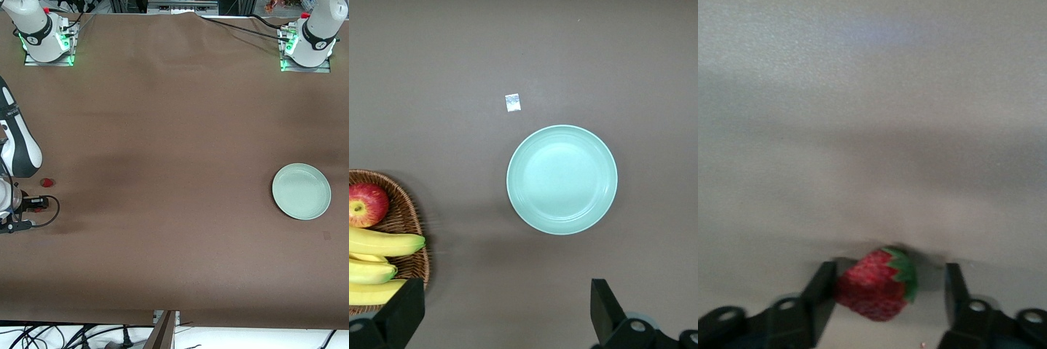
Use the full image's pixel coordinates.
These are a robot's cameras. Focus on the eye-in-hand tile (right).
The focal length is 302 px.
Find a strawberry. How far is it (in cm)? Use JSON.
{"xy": [876, 284], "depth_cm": 13.6}
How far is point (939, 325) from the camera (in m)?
0.17
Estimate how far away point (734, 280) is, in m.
0.16
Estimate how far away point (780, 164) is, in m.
0.14
